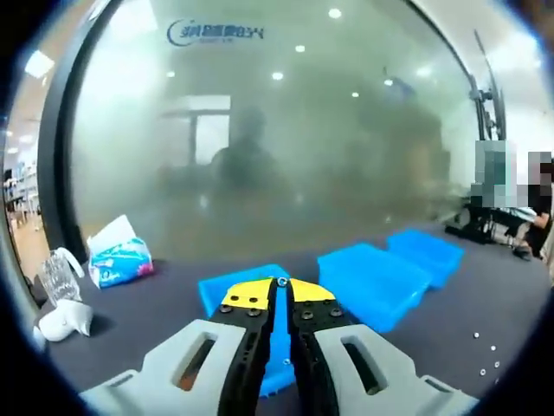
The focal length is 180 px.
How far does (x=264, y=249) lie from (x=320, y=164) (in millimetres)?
234

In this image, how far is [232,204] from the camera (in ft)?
1.202

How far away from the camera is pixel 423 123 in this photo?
0.529 m

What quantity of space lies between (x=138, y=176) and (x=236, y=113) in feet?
0.790

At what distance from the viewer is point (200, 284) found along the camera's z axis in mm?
203

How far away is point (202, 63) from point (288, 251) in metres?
0.468

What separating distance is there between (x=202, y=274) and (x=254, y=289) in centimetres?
27.1

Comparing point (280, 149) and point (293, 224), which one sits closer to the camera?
point (280, 149)

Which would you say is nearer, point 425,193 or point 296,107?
point 296,107

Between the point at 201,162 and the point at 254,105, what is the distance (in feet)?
0.519

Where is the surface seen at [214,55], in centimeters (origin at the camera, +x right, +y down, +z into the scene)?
(-14.7, -30.9, 28.2)

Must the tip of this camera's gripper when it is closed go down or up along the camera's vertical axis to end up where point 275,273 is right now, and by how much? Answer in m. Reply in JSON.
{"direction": "down", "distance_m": 0.051}

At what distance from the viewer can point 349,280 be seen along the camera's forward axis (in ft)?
0.761

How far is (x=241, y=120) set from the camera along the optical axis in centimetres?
33.8

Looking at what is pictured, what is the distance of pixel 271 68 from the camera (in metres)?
0.329

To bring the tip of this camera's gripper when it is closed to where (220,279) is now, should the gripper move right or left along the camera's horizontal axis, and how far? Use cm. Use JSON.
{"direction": "left", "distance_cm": 8.0}

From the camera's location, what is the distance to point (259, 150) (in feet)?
1.185

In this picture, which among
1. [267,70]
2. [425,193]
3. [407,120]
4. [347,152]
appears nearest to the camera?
[267,70]

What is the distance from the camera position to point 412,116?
1.636 feet

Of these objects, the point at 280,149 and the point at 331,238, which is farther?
the point at 331,238

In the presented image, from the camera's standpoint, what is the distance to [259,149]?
36.1 centimetres

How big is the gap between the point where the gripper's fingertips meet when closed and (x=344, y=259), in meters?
0.199

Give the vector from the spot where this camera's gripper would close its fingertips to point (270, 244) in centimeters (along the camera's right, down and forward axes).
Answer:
(-2.6, 5.1, 28.8)

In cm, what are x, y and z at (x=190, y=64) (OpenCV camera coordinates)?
(-19.5, -28.6, 27.0)

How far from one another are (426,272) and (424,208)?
566mm

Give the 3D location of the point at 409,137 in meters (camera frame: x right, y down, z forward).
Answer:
(0.442, -0.222, 0.506)

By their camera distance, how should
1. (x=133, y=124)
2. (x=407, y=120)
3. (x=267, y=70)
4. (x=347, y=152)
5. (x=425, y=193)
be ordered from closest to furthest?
(x=133, y=124) < (x=267, y=70) < (x=347, y=152) < (x=407, y=120) < (x=425, y=193)
